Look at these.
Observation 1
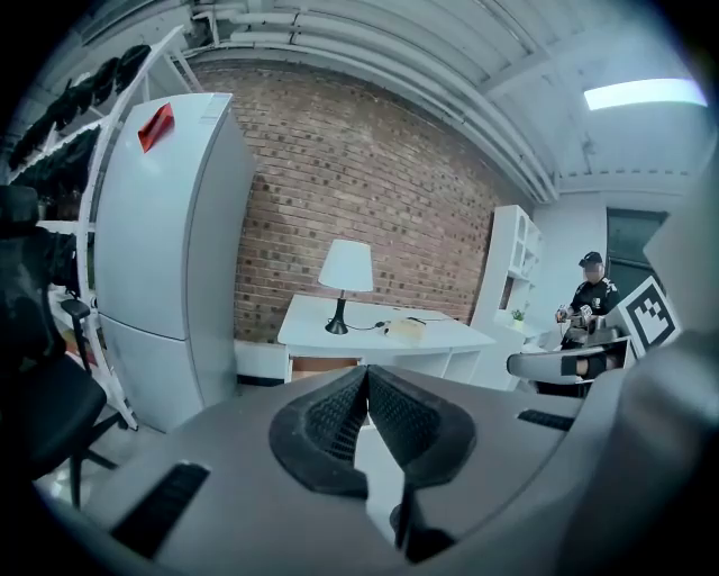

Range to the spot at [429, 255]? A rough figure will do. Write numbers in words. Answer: one hundred thirty-nine centimetres
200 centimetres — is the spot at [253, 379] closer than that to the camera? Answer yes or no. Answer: yes
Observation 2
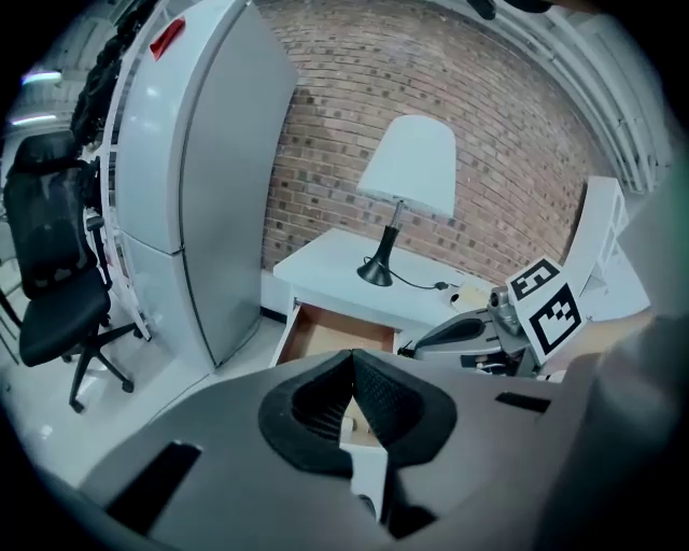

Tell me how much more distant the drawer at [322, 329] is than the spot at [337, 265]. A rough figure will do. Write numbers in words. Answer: eight centimetres
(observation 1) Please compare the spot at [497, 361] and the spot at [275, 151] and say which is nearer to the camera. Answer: the spot at [275, 151]
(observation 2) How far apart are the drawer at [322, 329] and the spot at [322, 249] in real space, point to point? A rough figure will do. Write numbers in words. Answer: twenty-six centimetres
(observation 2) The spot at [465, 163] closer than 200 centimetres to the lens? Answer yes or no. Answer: yes
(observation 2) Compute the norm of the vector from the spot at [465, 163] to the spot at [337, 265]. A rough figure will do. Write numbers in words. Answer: eighty-nine centimetres
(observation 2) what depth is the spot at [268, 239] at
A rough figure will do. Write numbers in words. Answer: ninety-four centimetres
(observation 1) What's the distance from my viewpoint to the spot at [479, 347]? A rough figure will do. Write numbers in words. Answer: eighty-nine centimetres
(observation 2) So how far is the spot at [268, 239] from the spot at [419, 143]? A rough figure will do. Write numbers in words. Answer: ninety-three centimetres
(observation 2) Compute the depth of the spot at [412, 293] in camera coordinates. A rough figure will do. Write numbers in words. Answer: forty-one centimetres
